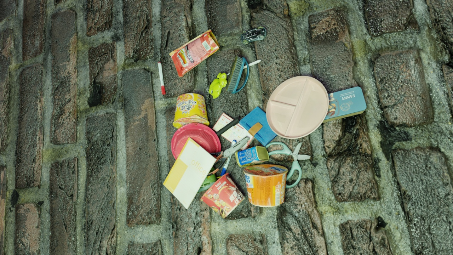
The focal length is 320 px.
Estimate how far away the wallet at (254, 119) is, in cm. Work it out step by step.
Edges: (248, 113), (273, 138)
Physical span across the view: about 12.9 cm
Span in pixels = sqrt((273 - 248)^2 + (138 - 113)^2) = 35 px
Depth = focal length * physical span / span in pixels = 320 * 12.9 / 35 = 117.9 cm
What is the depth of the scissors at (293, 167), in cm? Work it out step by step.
Edges: (271, 142), (294, 185)
Physical span across the view: about 17.7 cm
Span in pixels = sqrt((294 - 271)^2 + (185 - 142)^2) = 49 px
Depth = focal length * physical span / span in pixels = 320 * 17.7 / 49 = 115.6 cm
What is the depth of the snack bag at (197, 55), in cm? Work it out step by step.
Edges: (174, 65), (217, 40)
Physical span across the view: about 20.1 cm
Span in pixels = sqrt((217 - 174)^2 + (65 - 40)^2) = 50 px
Depth = focal length * physical span / span in pixels = 320 * 20.1 / 50 = 128.6 cm
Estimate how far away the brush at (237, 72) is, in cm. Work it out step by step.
Edges: (244, 57), (232, 93)
Physical span across the view: about 14.4 cm
Span in pixels = sqrt((244 - 232)^2 + (93 - 57)^2) = 38 px
Depth = focal length * physical span / span in pixels = 320 * 14.4 / 38 = 121.3 cm
